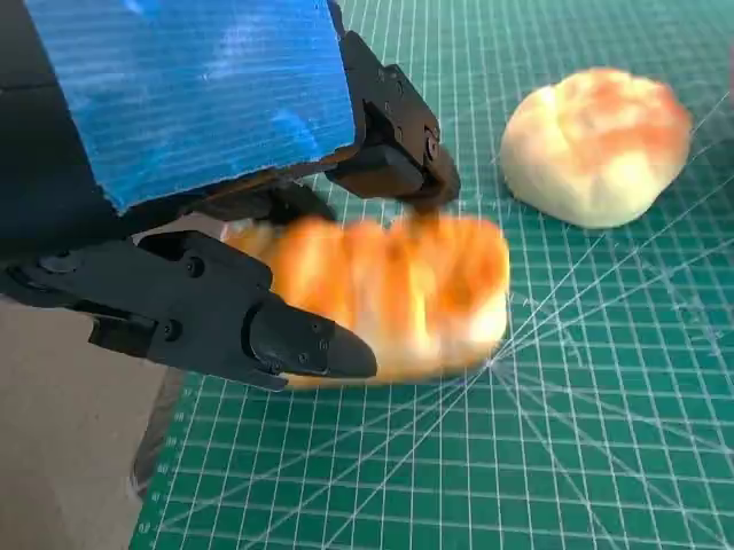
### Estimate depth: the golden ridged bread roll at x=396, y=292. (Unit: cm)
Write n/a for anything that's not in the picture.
14.3

